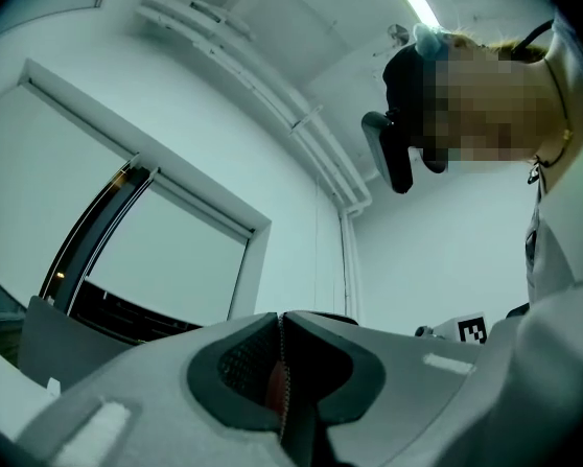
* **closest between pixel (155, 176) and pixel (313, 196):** pixel (155, 176)
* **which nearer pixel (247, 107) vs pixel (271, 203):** pixel (271, 203)
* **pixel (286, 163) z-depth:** 1.42 meters
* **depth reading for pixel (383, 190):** 2.13 meters
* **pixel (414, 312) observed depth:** 1.20 meters
